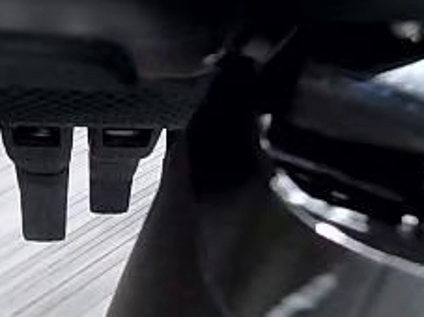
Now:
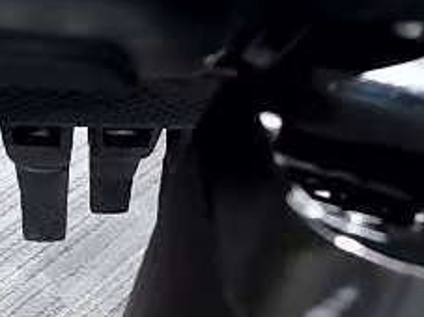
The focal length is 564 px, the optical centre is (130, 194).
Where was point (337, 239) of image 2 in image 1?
moved
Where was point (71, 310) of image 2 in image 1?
out of view
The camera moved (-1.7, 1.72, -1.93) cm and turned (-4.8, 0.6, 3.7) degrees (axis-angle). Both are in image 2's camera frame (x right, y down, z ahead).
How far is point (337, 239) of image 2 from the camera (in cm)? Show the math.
In image 1: it moved, so can't triangulate
Depth by eye ≈ 5.5 cm
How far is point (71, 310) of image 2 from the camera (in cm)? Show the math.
In image 1: out of view, so can't triangulate
Depth by eye ≈ 66.6 cm
